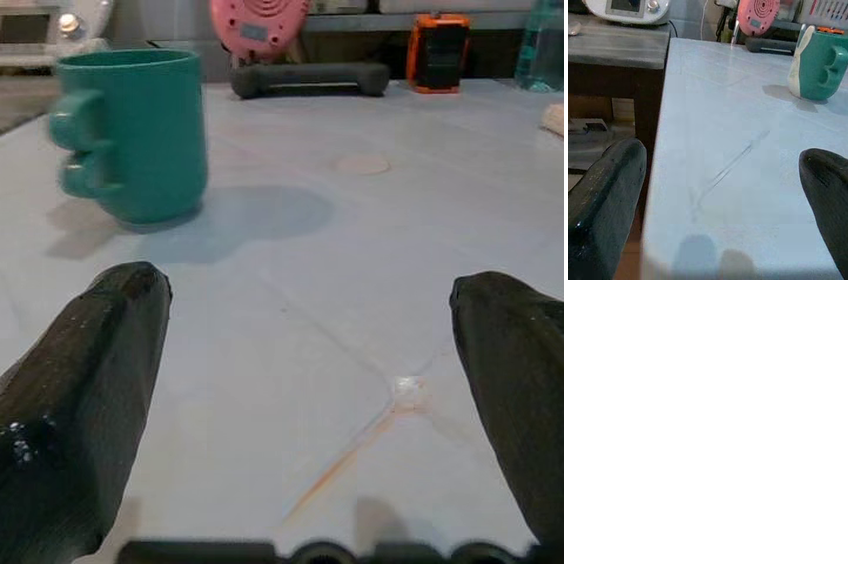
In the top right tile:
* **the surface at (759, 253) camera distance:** 13.4 centimetres
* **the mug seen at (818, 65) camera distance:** 33.4 centimetres
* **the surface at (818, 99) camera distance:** 36.7 centimetres
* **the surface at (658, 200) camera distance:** 16.2 centimetres
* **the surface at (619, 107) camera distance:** 105.5 centimetres
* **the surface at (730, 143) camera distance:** 23.5 centimetres
